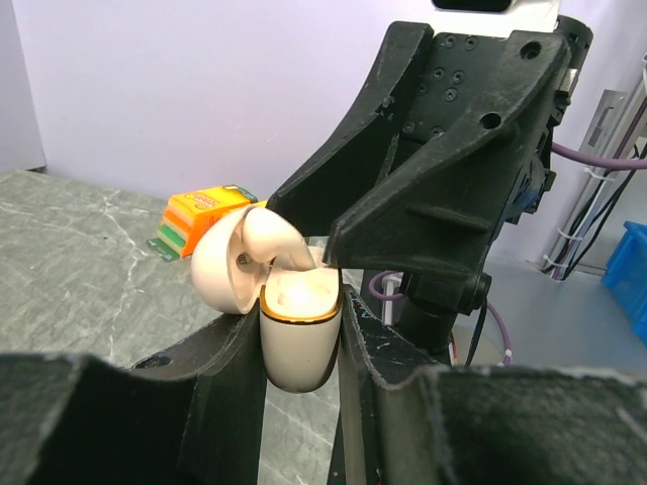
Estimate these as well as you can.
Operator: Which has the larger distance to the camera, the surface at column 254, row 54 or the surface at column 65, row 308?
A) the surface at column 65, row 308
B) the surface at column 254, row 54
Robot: B
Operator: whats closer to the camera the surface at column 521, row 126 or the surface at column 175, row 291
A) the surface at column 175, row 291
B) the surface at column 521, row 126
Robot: B
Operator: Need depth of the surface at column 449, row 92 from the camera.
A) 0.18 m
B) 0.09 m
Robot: A
